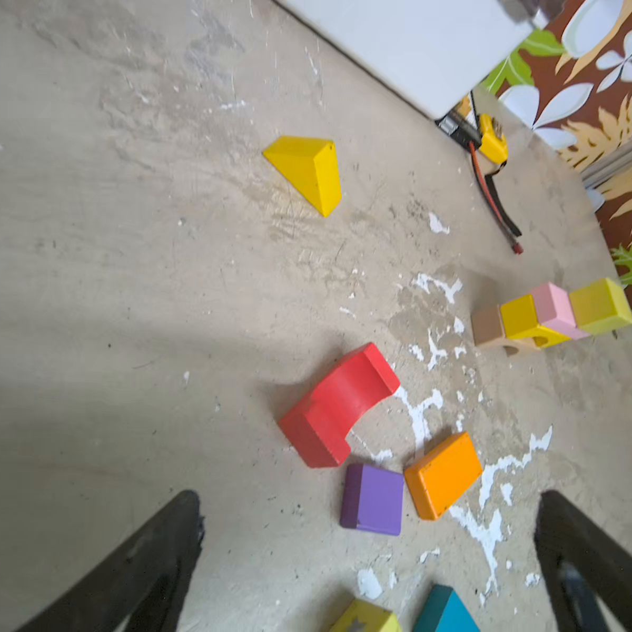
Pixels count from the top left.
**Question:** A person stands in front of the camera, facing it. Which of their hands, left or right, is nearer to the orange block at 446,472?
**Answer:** Left.

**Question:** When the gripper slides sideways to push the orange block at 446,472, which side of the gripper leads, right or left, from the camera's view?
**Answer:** Right.

